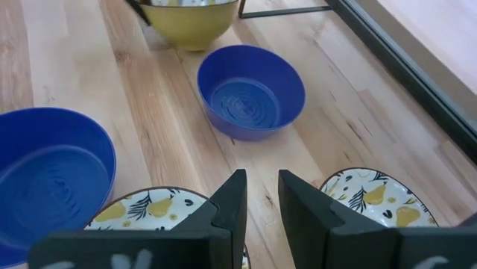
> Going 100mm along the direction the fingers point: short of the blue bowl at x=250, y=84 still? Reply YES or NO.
YES
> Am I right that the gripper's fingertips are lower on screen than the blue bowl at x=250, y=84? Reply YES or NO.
YES
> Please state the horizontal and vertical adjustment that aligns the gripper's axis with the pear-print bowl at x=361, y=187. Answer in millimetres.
right 104, down 71
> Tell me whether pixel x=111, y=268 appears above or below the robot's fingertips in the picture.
below
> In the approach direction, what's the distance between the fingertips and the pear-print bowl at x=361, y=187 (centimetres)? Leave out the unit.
10.0
